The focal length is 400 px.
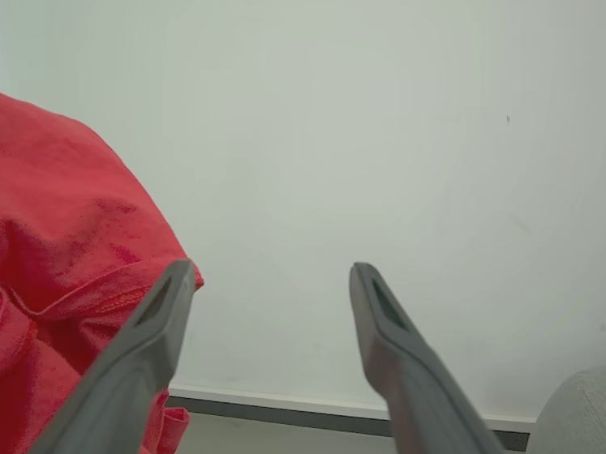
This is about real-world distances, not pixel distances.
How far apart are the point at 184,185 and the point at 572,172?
64.9 centimetres

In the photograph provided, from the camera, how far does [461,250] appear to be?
2.191 feet

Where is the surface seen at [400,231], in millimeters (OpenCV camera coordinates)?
(164, 8, 686)

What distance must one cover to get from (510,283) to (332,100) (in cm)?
42.0

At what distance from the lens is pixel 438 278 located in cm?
68.9

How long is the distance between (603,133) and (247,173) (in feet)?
1.799

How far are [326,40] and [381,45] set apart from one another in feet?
0.284

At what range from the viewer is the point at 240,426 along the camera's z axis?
841 mm

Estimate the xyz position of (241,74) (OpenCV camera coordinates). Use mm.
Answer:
(-108, -262, 688)

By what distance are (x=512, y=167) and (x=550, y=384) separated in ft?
1.258

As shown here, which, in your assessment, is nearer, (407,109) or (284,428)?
(407,109)

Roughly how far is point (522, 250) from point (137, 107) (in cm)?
72.8

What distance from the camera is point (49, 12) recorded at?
2.448 feet

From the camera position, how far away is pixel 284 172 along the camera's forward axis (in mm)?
712

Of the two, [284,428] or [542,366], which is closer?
[542,366]

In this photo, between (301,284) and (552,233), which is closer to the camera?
(552,233)

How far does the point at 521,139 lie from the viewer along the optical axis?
60.7 cm

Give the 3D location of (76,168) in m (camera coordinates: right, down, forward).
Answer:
(-0.116, -0.030, 0.195)

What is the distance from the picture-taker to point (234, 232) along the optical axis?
0.766 m

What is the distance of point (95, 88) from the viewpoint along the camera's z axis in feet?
2.508

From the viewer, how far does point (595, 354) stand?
65.5 cm
